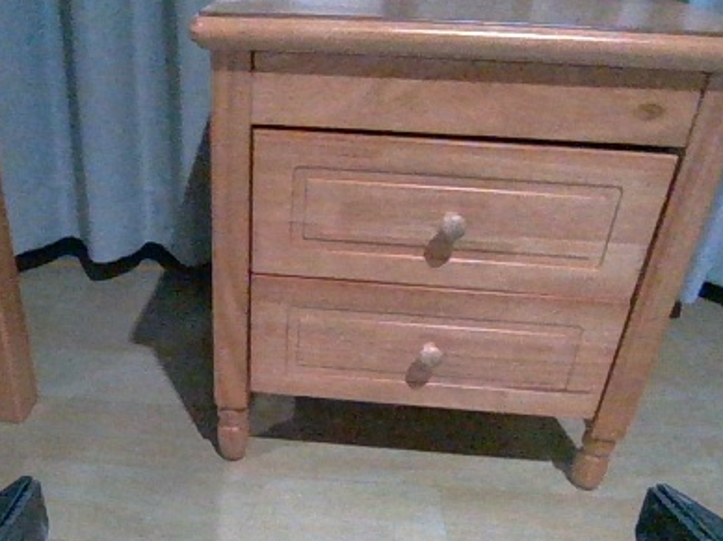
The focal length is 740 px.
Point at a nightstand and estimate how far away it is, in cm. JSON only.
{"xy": [469, 171], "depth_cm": 65.4}
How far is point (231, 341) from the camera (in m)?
0.759
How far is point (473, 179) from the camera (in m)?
0.658
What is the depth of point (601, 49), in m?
0.569
